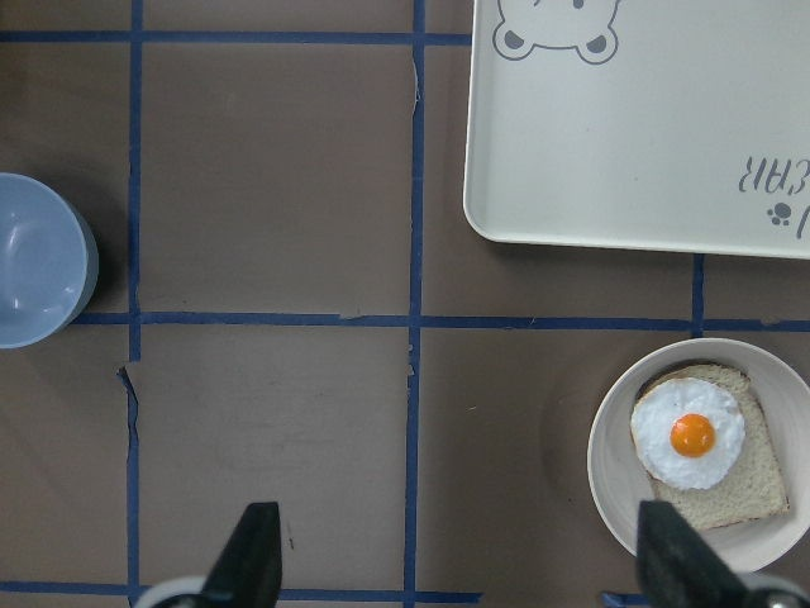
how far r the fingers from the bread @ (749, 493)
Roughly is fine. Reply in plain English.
0.43 metres in a straight line.

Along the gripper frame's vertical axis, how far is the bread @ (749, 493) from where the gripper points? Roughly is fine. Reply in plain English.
The up/down move of the end effector in its own frame that lines it up with the bread @ (749, 493) is 0.13 metres down.

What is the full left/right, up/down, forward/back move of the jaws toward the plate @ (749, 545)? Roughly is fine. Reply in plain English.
About 0.27 metres to the right, 0.18 metres down and 0.31 metres forward.

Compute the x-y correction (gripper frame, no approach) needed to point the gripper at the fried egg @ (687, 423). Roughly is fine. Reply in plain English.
To line the gripper up with the fried egg @ (687, 423) in its own frame, it should move 0.21 metres to the right and 0.07 metres down.

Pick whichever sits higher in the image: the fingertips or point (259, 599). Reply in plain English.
The fingertips are higher in the image.

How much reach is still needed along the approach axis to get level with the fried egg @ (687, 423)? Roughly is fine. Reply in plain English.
Looks like 0.31 metres.

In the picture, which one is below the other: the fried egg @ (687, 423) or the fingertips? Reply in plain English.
In the picture, the fingertips are below the fried egg @ (687, 423).

